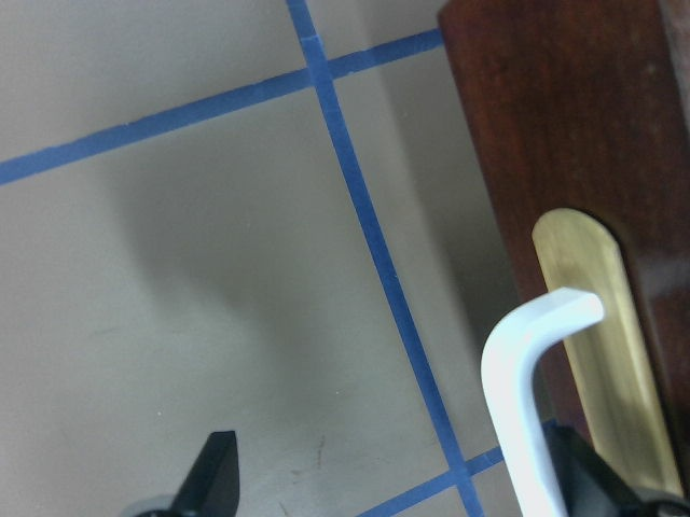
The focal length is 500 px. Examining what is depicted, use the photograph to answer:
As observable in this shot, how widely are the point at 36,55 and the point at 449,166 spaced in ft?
0.69

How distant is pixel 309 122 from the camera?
0.26 m

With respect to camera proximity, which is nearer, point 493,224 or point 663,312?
point 663,312

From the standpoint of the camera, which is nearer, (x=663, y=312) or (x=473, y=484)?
(x=663, y=312)

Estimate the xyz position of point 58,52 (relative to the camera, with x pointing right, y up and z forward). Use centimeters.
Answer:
(-13.6, 9.8, 23.4)

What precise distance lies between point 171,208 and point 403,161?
124 mm

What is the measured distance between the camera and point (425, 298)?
28.1cm

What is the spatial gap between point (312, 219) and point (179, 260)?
70 millimetres

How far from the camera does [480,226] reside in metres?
0.29

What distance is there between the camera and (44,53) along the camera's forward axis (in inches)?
9.17

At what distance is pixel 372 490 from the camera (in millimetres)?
283

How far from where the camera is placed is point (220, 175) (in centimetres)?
25.3

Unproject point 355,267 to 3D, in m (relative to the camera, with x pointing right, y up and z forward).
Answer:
(0.004, -0.004, 0.271)

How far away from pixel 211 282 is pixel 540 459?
0.576 ft

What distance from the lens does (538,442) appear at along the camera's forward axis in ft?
0.45

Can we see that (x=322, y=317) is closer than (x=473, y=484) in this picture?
Yes

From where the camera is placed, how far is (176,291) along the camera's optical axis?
9.94 inches

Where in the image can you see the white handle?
(528, 400)
